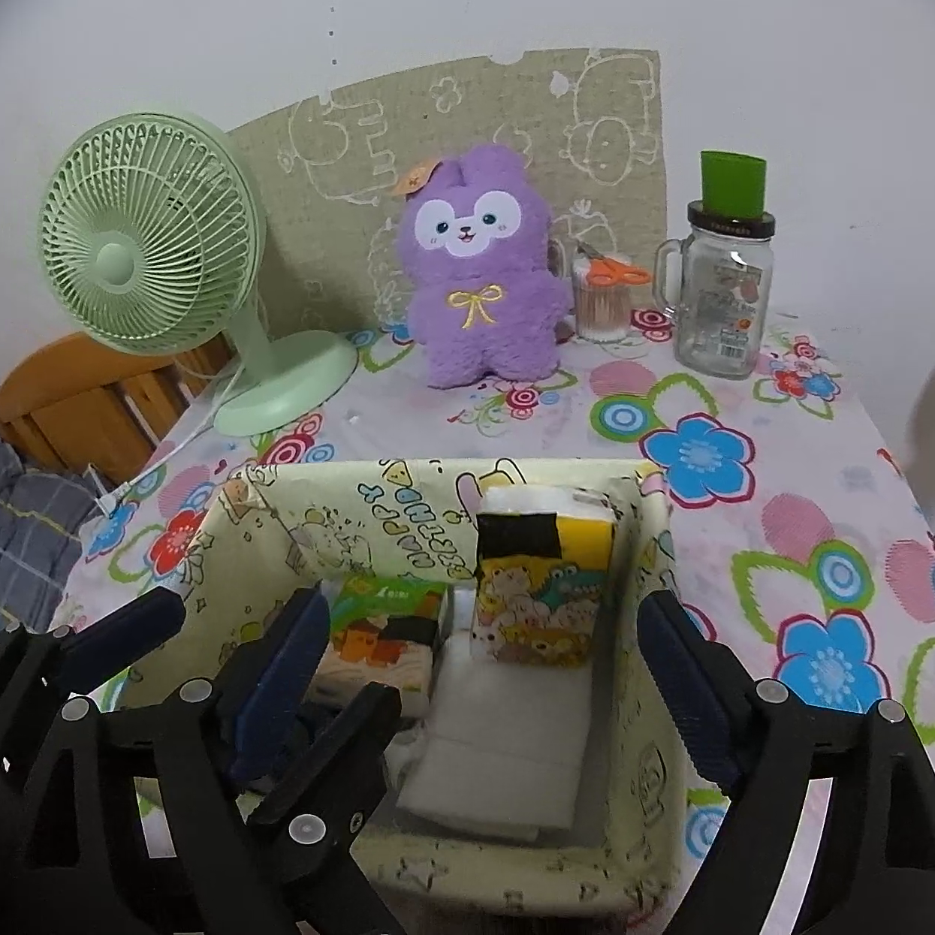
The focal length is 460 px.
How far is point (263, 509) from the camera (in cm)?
21.2
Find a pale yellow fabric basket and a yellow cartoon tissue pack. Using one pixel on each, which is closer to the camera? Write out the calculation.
Pale yellow fabric basket: at (288, 526), depth ≈ 22.7 cm
Yellow cartoon tissue pack: at (546, 540), depth ≈ 16.2 cm
Depths: 16.2 < 22.7
Answer: yellow cartoon tissue pack
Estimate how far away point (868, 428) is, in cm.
28.3
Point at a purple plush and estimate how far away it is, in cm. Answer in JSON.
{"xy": [487, 306], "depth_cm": 35.0}
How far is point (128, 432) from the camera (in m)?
0.664
